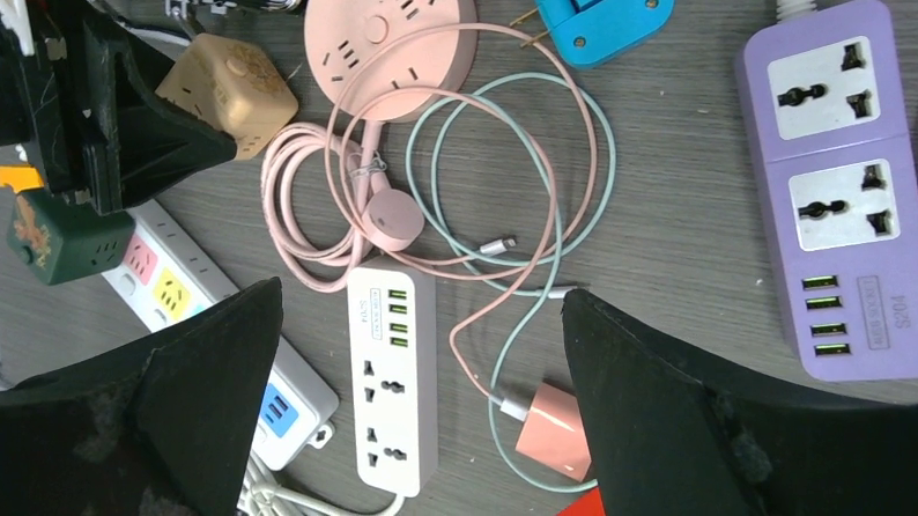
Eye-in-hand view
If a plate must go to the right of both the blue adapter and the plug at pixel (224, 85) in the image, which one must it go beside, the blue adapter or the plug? the blue adapter
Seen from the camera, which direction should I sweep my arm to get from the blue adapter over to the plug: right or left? left
